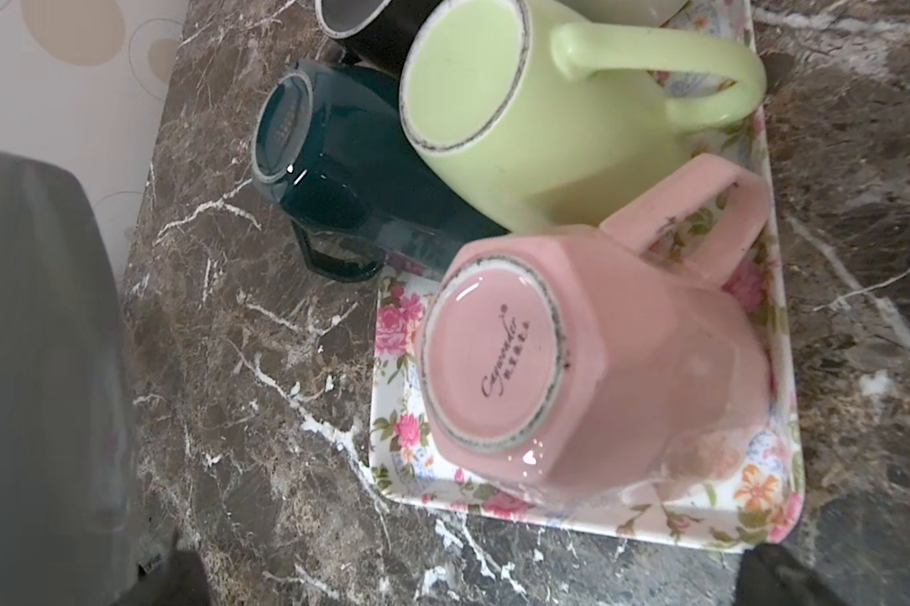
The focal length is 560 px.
To come in line with the gripper, the pink mug at (592,356) has to travel across the image to the left.
the pink mug at (592,356) is the destination; in depth from the camera, the floral tray at (743,509) goes closer
Horizontal centring requires the floral tray at (743,509) to move toward the left.
Vertical direction of the floral tray at (743,509) from the pink mug at (592,356) in the frame: down
For the green mug at (541,122) versus the pink mug at (592,356) in the camera frame, the vertical direction is up.
For the green mug at (541,122) to get to the floral tray at (743,509), it must be dragged across the image to the right.
